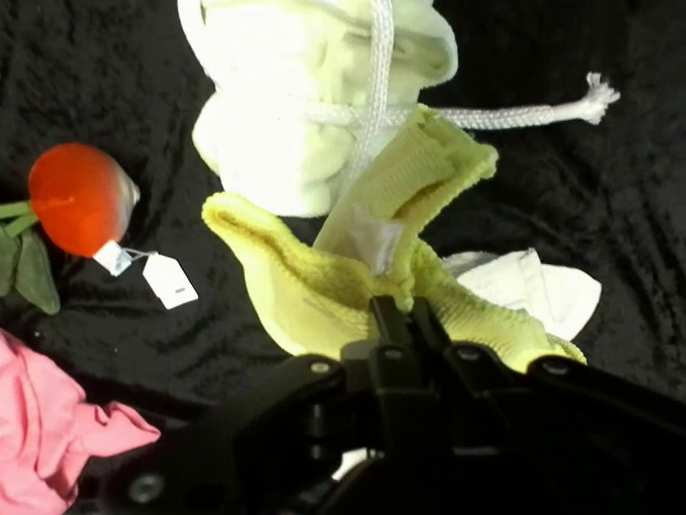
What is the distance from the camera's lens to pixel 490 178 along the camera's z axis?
0.415 m

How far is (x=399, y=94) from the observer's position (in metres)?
0.347

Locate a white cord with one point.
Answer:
(511, 116)

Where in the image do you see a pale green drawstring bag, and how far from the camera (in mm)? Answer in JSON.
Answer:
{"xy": [275, 144], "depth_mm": 366}

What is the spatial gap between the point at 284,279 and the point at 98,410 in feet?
1.207

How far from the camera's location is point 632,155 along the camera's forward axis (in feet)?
1.341

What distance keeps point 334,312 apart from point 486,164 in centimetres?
7.2

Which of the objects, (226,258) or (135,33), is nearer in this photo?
(135,33)

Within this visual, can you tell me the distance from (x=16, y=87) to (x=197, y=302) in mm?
222

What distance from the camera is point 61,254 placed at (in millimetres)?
436

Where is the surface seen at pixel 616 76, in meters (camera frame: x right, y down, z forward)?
(0.192, -0.128, 0.387)

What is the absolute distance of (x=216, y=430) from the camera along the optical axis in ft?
0.315

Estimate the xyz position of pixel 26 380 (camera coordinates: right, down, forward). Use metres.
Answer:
(-0.303, 0.118, 0.481)

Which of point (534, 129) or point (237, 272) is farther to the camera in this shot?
point (237, 272)

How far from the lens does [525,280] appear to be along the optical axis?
0.430 metres

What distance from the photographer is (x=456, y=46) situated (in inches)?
13.53

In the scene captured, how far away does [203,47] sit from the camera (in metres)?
0.331

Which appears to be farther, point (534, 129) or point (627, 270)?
point (627, 270)

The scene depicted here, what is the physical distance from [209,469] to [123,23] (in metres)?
0.376

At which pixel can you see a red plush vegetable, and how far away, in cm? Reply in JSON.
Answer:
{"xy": [75, 197], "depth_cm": 34.8}
